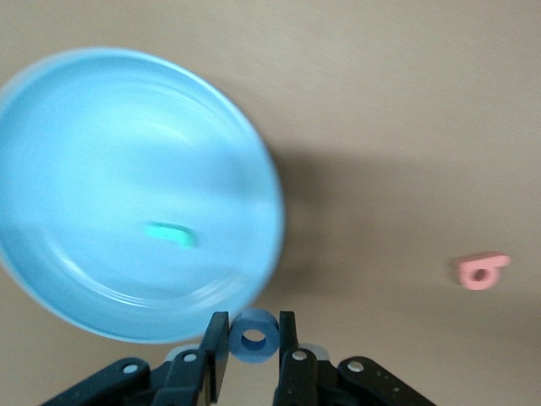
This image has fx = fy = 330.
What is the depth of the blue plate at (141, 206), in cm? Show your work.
Physical span ≈ 19.5 cm
Edge pixels: (142, 53), (142, 342)
Apparent span = 342 - 53 = 289 px
Depth = focal length * physical span / apparent span = 330 * 19.5 / 289 = 22.3 cm
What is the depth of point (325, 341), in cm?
26.3
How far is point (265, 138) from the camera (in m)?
0.22
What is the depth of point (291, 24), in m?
0.20
